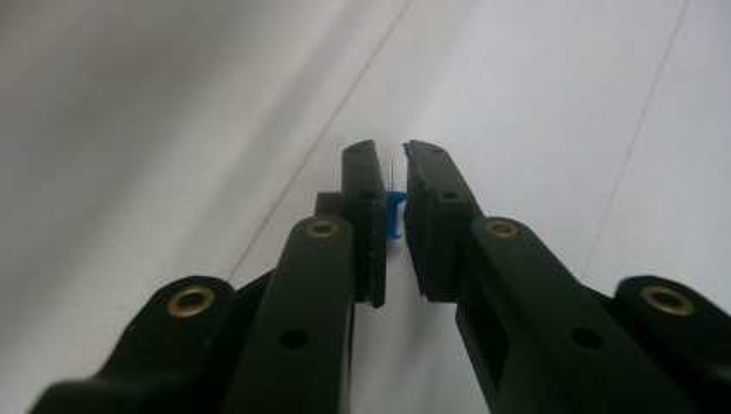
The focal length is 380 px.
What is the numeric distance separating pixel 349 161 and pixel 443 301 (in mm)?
43

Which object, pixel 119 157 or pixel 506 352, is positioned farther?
pixel 119 157

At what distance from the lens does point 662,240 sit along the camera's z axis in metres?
0.120

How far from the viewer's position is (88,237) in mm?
107

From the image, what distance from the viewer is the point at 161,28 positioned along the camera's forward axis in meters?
0.125

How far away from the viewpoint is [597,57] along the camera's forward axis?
5.33 inches

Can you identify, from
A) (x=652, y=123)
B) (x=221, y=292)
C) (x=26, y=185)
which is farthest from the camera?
(x=652, y=123)

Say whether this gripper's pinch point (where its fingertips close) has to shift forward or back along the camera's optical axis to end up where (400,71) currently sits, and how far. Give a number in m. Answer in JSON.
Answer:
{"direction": "forward", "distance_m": 0.020}

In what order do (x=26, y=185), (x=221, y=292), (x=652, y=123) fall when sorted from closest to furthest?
(x=221, y=292), (x=26, y=185), (x=652, y=123)

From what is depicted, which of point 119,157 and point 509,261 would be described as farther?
point 119,157

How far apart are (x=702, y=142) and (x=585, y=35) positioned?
0.055 meters

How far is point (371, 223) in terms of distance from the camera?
0.274 feet

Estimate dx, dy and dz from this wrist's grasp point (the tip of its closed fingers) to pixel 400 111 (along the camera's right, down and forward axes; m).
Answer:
(0.007, -0.027, 0.016)

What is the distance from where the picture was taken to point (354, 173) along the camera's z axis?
0.308 ft

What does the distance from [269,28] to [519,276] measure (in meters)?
0.114

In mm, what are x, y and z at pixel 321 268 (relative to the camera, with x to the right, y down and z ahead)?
(-8, 11, 67)

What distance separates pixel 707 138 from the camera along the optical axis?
0.428 feet

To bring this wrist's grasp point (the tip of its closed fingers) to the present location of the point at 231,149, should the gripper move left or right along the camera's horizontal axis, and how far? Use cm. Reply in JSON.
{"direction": "left", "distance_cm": 4.6}

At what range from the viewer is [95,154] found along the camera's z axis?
0.370 feet

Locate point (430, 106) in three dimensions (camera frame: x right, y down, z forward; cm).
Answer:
(2.2, -3.4, 12.5)

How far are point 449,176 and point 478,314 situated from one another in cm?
3.3

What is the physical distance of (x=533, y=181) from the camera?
12.1 cm

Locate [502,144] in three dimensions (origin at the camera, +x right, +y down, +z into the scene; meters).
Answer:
(0.045, -0.021, 0.124)

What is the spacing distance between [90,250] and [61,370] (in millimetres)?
32

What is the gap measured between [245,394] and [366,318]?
6.5 cm

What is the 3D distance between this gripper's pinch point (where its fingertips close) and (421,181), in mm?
19
